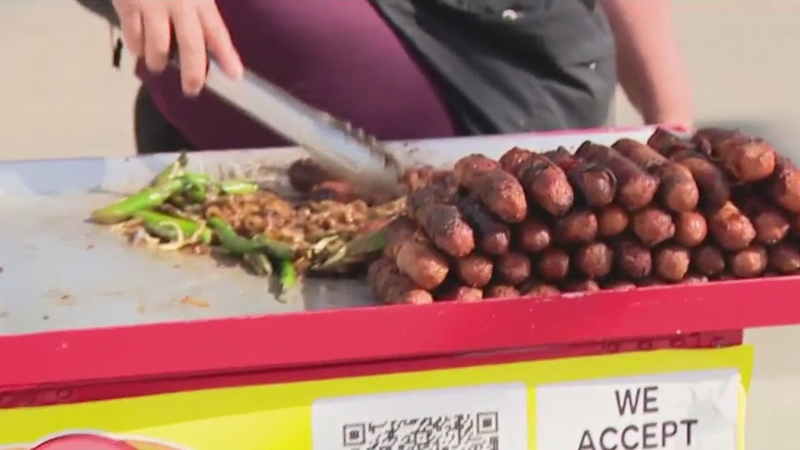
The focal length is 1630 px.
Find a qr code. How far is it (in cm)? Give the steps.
Pixel: (425, 432)
Edges: (342, 437), (499, 429)
Size in pixels = sqrt((499 - 342)^2 + (437 - 429)^2) = 157 px
Real size ≈ 14.4 cm
Distance from the camera = focal length * real size / size in pixels = 1630 * 14.4 / 157 = 149.5 cm
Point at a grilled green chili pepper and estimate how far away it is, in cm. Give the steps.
Pixel: (137, 202)
Edges: (92, 220), (182, 184)
Size in pixels = sqrt((182 - 92)^2 + (220 - 184)^2) = 97 px
Real size ≈ 10.6 cm
Distance from the camera = focal length * real size / size in pixels = 1630 * 10.6 / 97 = 178.1 cm
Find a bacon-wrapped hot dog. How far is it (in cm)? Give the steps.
Pixel: (666, 174)
Edges: (620, 139), (697, 205)
Size in pixels = sqrt((697 - 620)^2 + (205 - 139)^2) = 101 px
Real size ≈ 9.3 cm
Distance from the camera = focal length * real size / size in pixels = 1630 * 9.3 / 101 = 150.1 cm
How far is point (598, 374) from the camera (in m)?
1.503
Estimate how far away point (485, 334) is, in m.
1.456
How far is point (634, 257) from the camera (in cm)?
150.0
